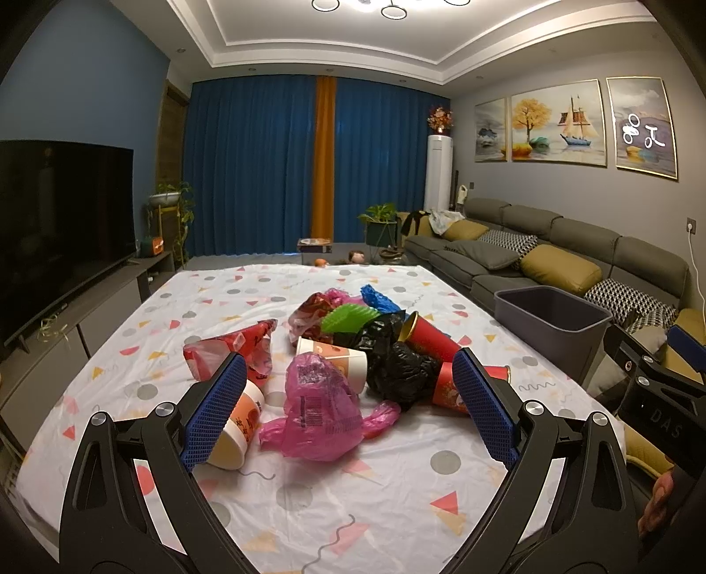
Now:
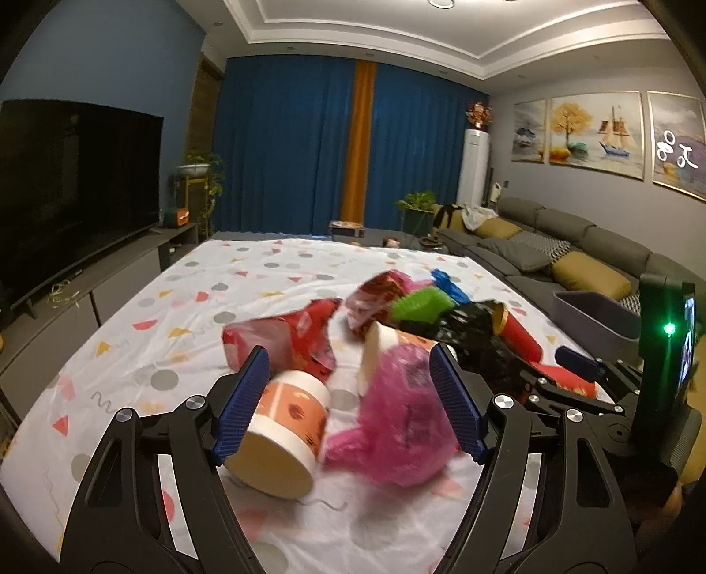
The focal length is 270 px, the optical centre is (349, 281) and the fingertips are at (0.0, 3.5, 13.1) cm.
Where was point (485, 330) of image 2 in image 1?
[389, 337]
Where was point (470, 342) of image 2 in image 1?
[378, 348]
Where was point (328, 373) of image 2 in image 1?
[265, 378]
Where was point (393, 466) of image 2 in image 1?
[296, 442]
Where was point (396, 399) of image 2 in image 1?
[293, 393]
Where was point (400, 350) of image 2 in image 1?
[301, 357]
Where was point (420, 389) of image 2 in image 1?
[310, 385]
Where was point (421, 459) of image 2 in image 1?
[316, 438]
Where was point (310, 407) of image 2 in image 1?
[242, 402]
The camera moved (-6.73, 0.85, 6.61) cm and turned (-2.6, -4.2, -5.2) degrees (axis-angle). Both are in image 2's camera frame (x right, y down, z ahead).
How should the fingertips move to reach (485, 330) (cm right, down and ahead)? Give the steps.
Match in image 1: (389, 337)
Lens distortion: too large to triangulate
Depth: about 24.7 cm
Right of the camera: about 13.8 cm
Down from the camera: about 5.0 cm
From the fingertips = (right, down, depth) - fingertips = (13.8, 5.0, 24.7) - (0.0, 3.5, 13.1) = (13.8, 1.5, 11.6) cm
Between the fingers? no
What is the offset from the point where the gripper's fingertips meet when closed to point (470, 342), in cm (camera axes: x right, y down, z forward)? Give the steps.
Match in image 1: (378, 348)
Lens distortion: too large to triangulate
Depth: about 24.9 cm
Right of the camera: about 12.2 cm
Down from the camera: about 6.2 cm
From the fingertips = (right, down, depth) - fingertips = (12.2, 6.2, 24.9) - (0.0, 3.5, 13.1) = (12.2, 2.7, 11.8) cm
Between the fingers? no
